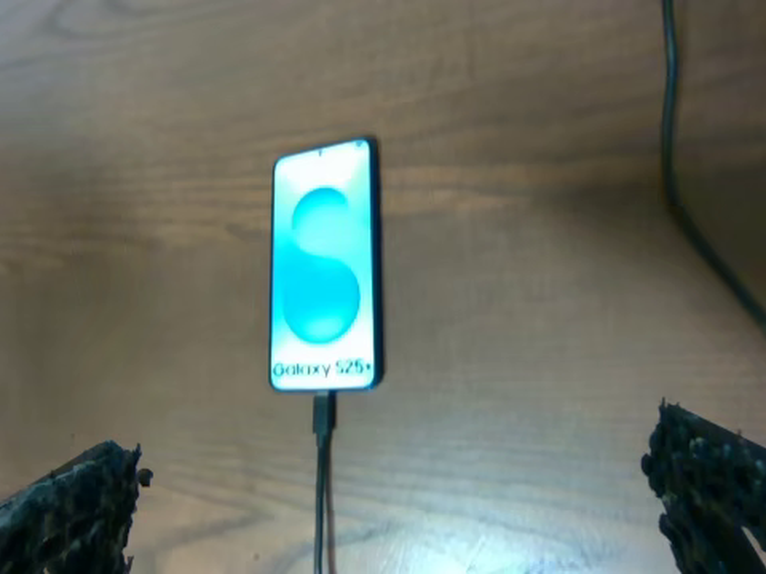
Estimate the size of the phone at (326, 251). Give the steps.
Real size ~ 15.8 cm
Endpoints: (326, 145), (326, 389)
Size in pixels = 389 - 145 = 244 px
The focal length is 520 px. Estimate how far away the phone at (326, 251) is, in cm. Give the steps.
Depth = focal length * real size / size in pixels = 520 * 15.8 / 244 = 33.7 cm
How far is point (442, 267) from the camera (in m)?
0.30
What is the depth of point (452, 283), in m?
0.30
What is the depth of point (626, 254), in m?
0.27
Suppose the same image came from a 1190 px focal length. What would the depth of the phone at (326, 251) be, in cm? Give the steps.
Depth = focal length * real size / size in pixels = 1190 * 15.8 / 244 = 77.1 cm
